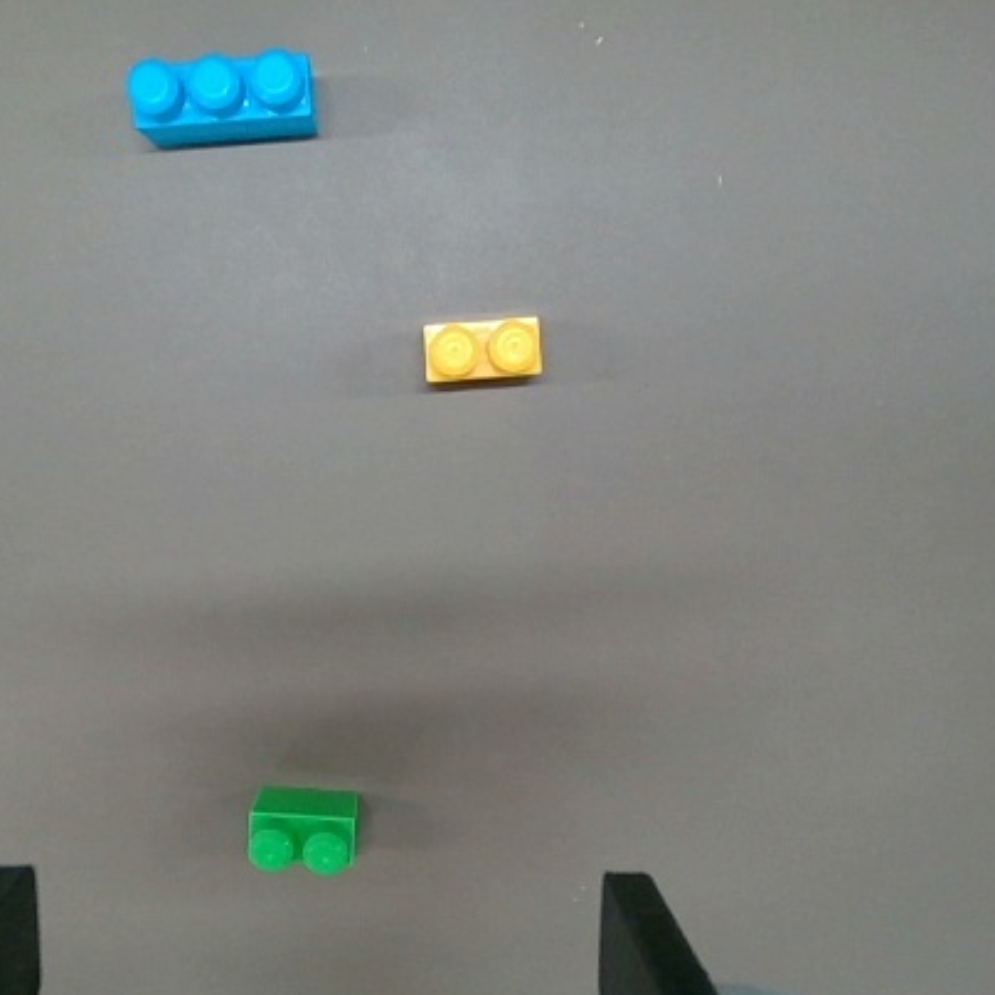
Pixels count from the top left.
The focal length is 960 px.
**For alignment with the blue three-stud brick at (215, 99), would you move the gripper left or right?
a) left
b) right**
a)

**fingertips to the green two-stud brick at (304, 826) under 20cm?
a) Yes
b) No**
b)

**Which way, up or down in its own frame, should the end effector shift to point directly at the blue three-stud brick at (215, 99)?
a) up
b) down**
a)

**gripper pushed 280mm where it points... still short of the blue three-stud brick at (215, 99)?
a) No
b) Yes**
b)

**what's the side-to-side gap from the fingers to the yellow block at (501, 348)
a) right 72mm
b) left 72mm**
a)

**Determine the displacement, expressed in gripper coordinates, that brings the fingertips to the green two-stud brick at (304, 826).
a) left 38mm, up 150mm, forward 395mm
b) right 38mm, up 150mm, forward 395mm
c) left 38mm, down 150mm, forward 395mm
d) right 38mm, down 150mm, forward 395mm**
c)

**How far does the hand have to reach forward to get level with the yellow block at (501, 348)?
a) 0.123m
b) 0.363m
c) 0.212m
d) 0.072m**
b)

